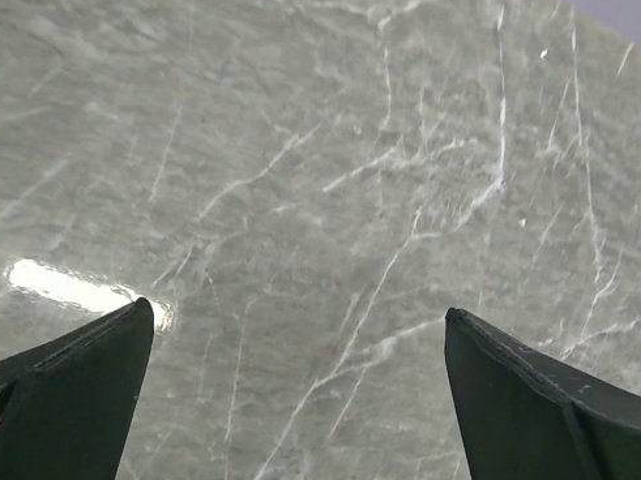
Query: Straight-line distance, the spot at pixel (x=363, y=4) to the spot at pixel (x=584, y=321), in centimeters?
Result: approx. 35.7 centimeters
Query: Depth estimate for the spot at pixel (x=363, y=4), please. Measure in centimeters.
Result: approx. 47.6 centimeters
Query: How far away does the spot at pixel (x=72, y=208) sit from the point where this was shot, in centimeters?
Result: approx. 33.7 centimeters
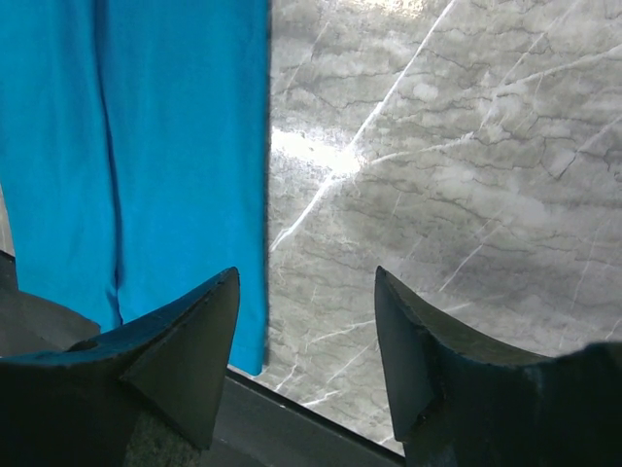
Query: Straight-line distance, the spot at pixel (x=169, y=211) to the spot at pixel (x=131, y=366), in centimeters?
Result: approx. 17.9 centimeters
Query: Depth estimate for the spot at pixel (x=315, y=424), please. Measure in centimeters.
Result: approx. 25.3 centimeters
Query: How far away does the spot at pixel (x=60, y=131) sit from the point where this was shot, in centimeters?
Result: approx. 24.4 centimeters
